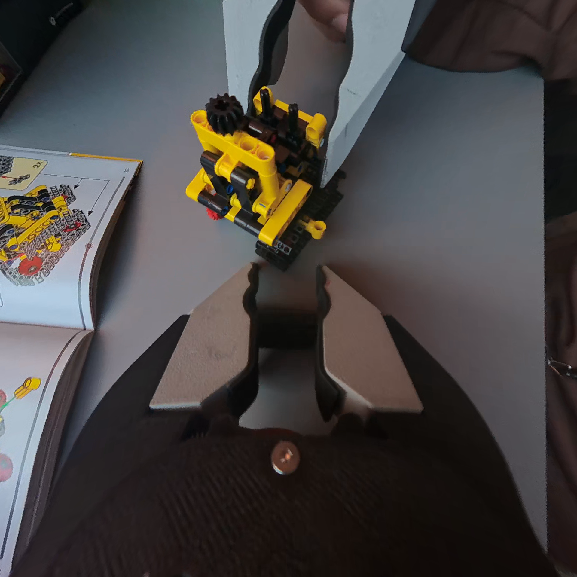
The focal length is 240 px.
The depth of the spot at 465,290 is 159 millimetres.
Measured from the camera, the farther of the black box seen at 18,37 and the open instruction booklet seen at 62,234 is the black box.
Of the two, the spot at 102,43 and the short black track strip seen at 285,328, the one nearest the camera is the short black track strip seen at 285,328.
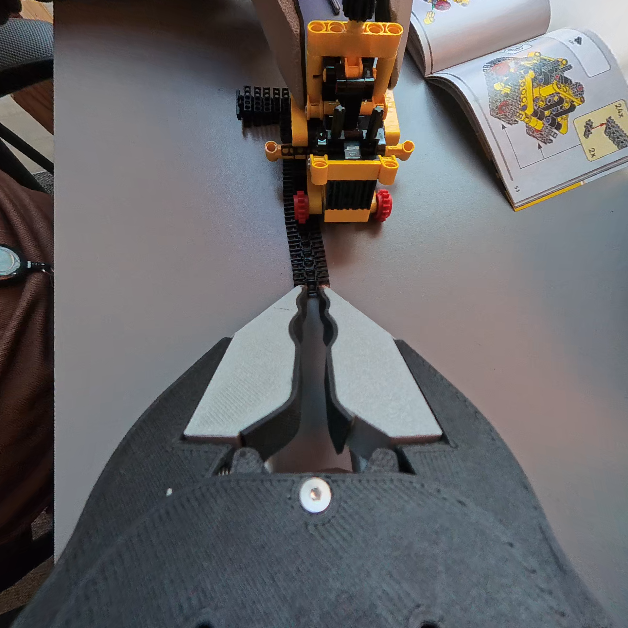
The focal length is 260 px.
The depth of the spot at 302,143 is 139 millimetres.
Measured from the camera, the farther of the spot at 7,474 and the black track strip seen at 307,251 is the spot at 7,474.
Of the two, the spot at 547,511 and the spot at 214,120, the one nearest the camera is the spot at 547,511.
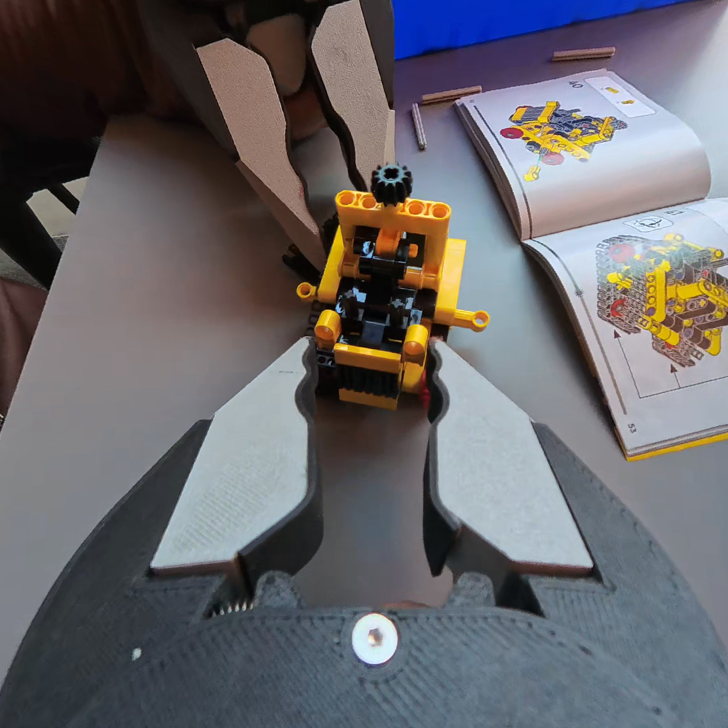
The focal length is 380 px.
The depth of the grey table seen at 155,317 is 210 millimetres.
Measured from the camera, the farther of the spot at 282,291 and the model seen at 386,302 is the spot at 282,291.
Of the two, the black gear seen at 389,184 and the spot at 674,372, the one nearest the camera is the black gear seen at 389,184.
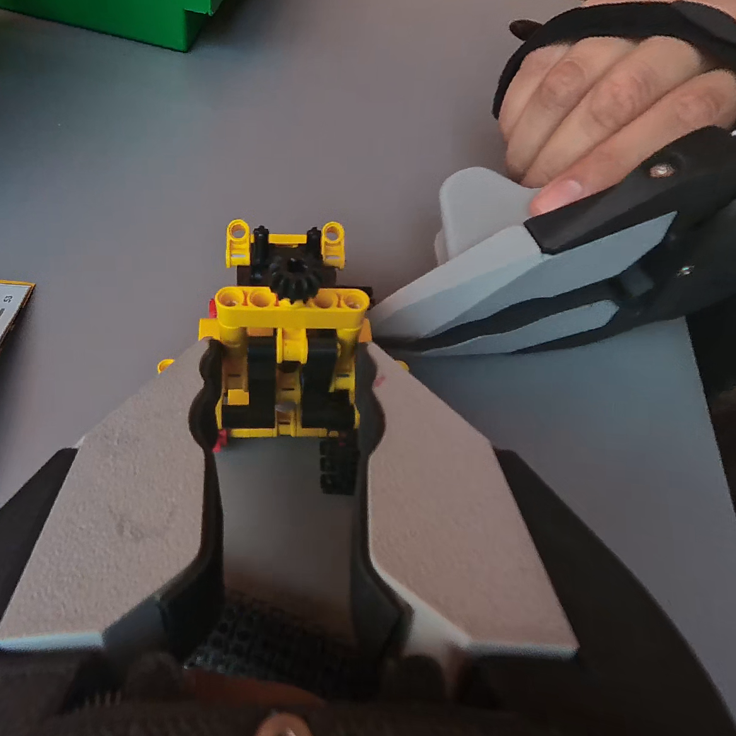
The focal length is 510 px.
The depth of the spot at 561,540 is 80 millimetres.
Measured from the camera, the farther of the spot at 7,7 and the table seen at 91,154 is the spot at 7,7.
Of the two, the spot at 195,58 and the spot at 402,294, the one nearest the camera is the spot at 402,294.
